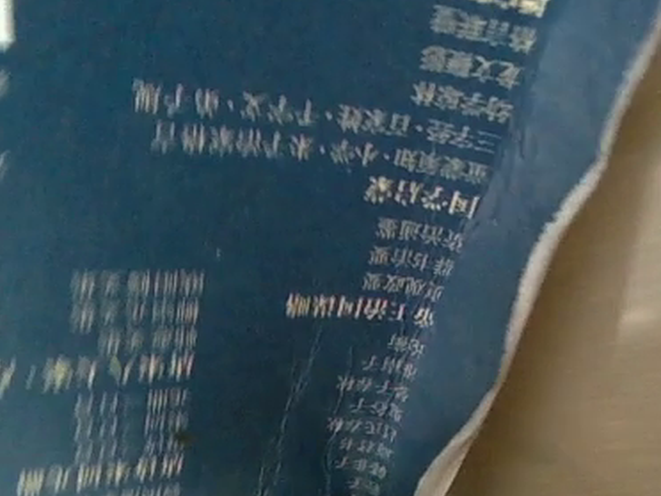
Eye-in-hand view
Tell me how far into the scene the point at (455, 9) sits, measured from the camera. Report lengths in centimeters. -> Approximately 7 cm.
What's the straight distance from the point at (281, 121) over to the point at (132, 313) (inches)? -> Approximately 1 in.
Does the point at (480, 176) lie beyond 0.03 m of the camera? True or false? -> True.
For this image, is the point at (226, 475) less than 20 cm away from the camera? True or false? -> True.
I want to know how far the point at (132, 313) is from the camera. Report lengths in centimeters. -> Approximately 7 cm.
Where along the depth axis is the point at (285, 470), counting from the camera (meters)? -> Approximately 0.09 m.
